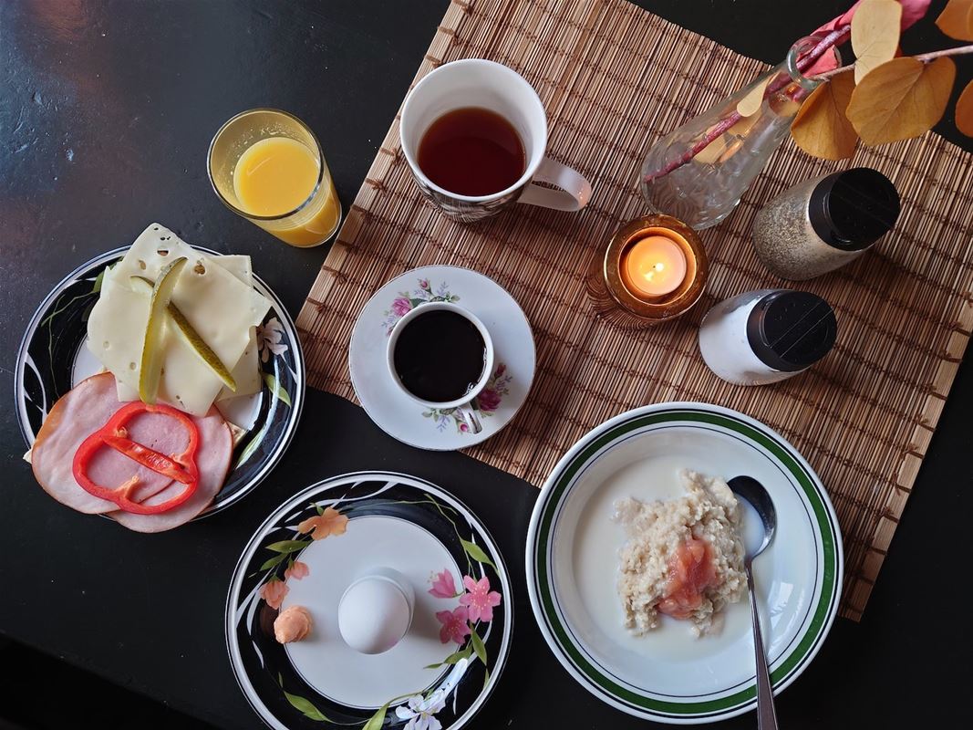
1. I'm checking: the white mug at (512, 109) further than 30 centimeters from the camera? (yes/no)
Yes
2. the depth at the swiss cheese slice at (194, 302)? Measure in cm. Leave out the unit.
58.3
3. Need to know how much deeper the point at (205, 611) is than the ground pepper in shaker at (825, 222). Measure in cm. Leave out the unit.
8.6
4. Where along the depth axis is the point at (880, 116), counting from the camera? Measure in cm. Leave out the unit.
38.2
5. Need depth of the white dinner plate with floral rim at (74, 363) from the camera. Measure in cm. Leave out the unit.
60.3
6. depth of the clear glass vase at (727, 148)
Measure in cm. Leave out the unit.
51.7
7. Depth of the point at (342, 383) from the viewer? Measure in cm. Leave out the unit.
60.5
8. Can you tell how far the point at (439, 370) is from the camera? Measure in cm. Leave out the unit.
55.9
